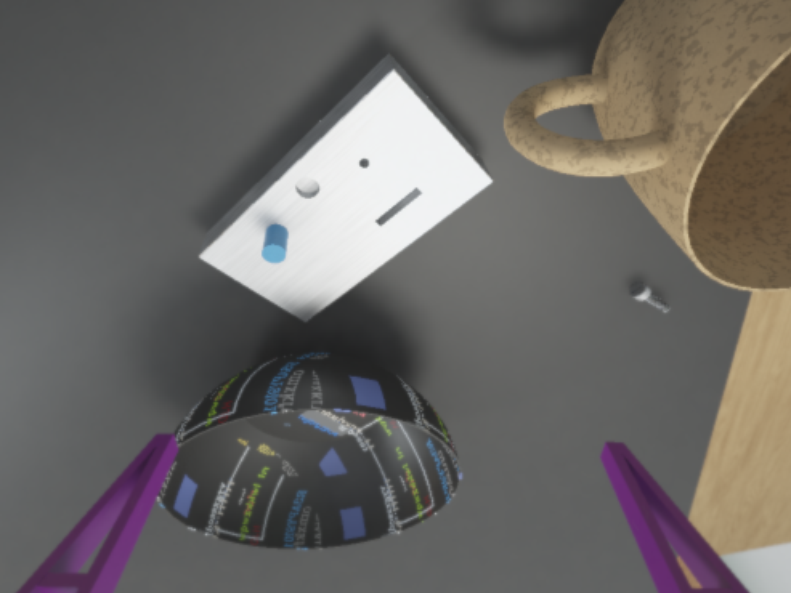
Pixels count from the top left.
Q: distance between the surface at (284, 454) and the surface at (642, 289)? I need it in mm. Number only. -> 250
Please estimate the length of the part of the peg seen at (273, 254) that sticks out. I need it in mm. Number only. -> 14
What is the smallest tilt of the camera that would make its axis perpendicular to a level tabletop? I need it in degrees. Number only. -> 45
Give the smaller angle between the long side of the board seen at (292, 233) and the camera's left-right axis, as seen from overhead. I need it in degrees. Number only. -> 41
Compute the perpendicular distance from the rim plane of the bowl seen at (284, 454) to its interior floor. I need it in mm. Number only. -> 57
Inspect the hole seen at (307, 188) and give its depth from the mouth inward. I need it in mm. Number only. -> 4
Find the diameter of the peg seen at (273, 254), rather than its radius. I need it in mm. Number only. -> 10
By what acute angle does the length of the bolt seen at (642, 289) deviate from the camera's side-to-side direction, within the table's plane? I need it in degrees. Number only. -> 37
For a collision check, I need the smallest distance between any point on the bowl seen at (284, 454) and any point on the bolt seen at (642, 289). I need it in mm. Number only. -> 125
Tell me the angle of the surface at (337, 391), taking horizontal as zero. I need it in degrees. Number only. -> 81
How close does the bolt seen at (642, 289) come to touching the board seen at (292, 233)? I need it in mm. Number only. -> 125
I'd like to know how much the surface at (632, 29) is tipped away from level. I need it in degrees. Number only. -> 81
